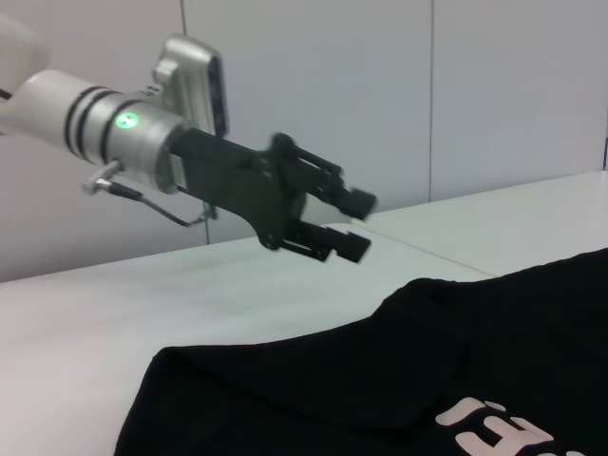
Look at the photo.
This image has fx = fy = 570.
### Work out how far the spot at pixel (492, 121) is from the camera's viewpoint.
about 100.5 centimetres

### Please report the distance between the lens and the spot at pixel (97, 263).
about 76.4 centimetres

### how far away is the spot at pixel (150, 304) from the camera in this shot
about 58.4 centimetres

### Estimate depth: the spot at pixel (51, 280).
about 67.0 centimetres

